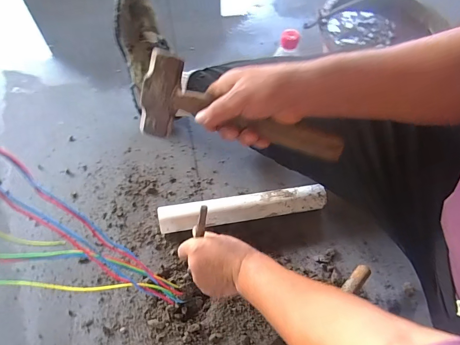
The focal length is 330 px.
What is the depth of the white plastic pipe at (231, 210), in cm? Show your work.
Edge pixels: (158, 221), (326, 194)
Real size across the view ~ 34.3 cm
Size in the image = sqrt((326 - 158)**2 + (221 - 194)**2) = 170 px
Depth = focal length * real size / size in the image = 330 * 34.3 / 170 = 66.6 cm
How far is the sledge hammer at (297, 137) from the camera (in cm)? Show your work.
Edge pixels: (149, 66), (338, 160)
Real size across the view ~ 26.7 cm
Size in the image = sqrt((338 - 149)**2 + (160 - 66)**2) = 211 px
Depth = focal length * real size / size in the image = 330 * 26.7 / 211 = 41.8 cm
